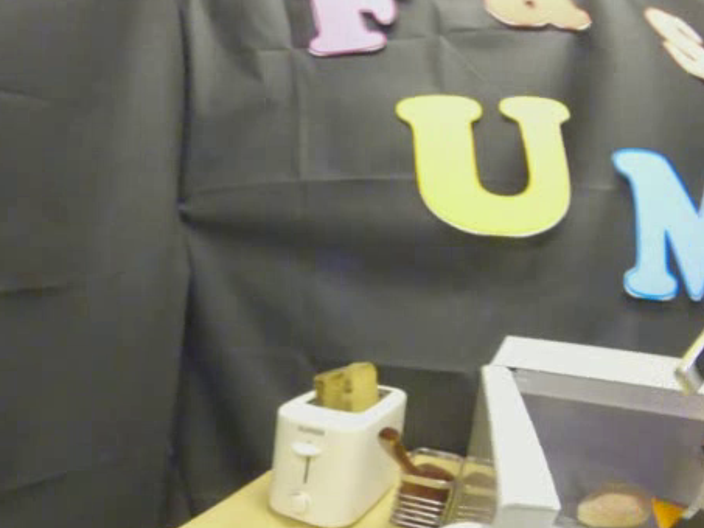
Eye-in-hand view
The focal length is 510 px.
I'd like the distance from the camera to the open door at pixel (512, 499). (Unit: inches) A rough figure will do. 8
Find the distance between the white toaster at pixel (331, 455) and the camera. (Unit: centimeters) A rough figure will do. 57
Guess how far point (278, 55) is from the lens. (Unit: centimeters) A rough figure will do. 111
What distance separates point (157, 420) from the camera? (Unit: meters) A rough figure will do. 0.91
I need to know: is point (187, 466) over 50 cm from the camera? yes
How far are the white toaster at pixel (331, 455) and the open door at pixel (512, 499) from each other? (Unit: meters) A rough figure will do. 0.40
